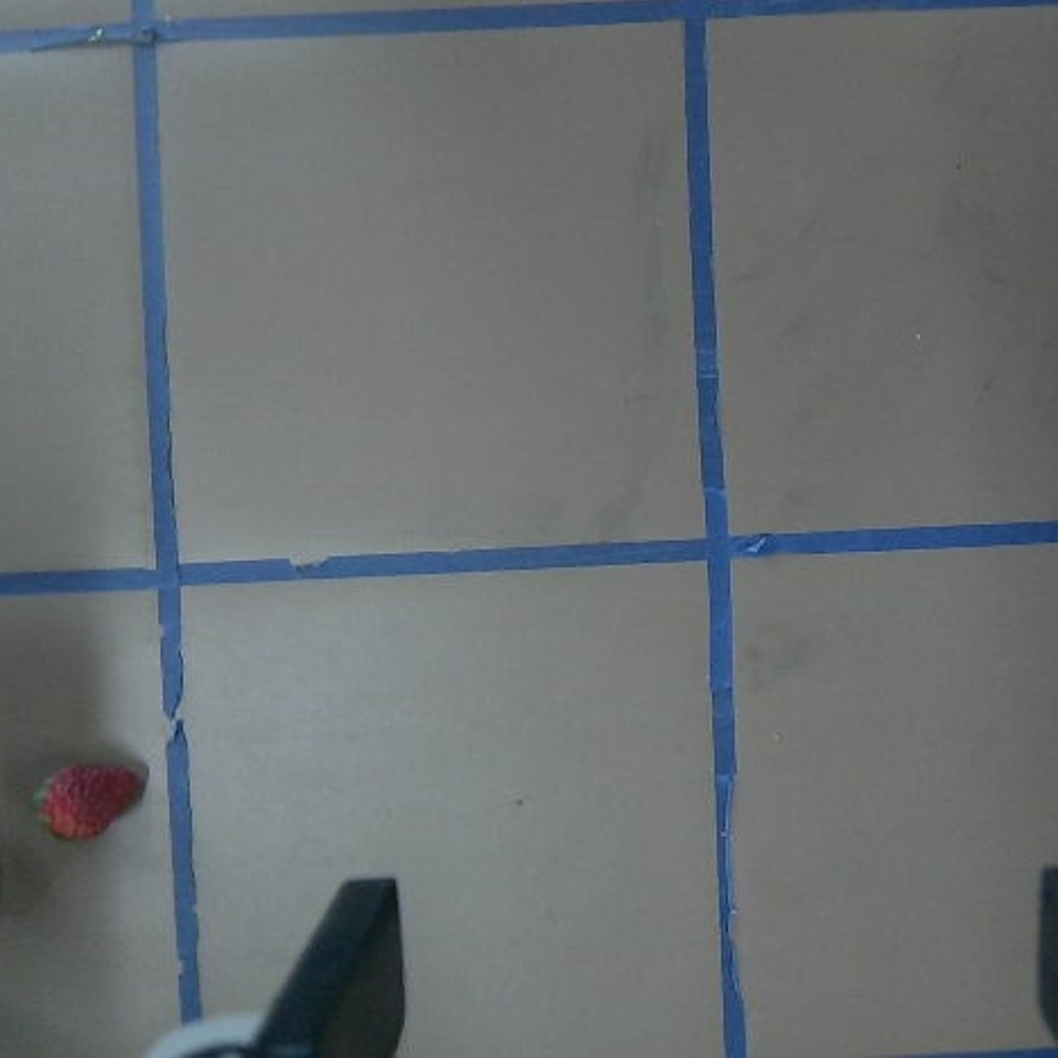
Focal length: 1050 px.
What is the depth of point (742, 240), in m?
0.460
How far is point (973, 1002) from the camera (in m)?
0.470
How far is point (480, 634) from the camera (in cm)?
46.4
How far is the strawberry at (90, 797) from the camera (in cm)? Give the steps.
True size ≈ 3.0 cm
Edges: (66, 770), (112, 822)
Apparent size = sqrt((112 - 66)^2 + (822 - 770)^2) = 69 px
Depth = focal length * true size / apparent size = 1050 * 3.0 / 69 = 45.7 cm
